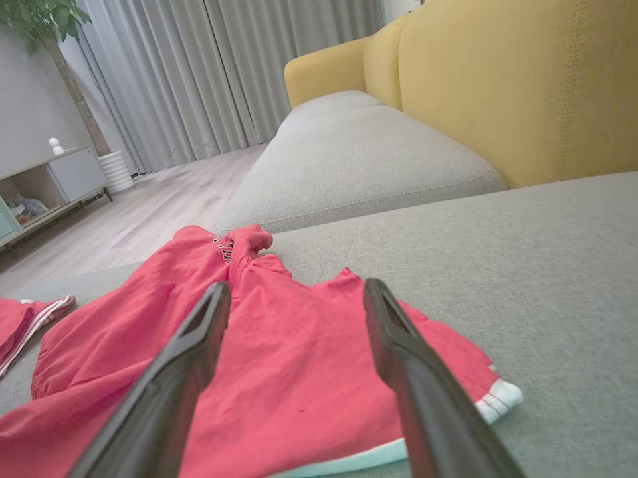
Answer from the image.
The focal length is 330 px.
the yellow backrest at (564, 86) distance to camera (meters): 0.478
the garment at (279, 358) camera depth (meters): 0.195
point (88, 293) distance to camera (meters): 0.390
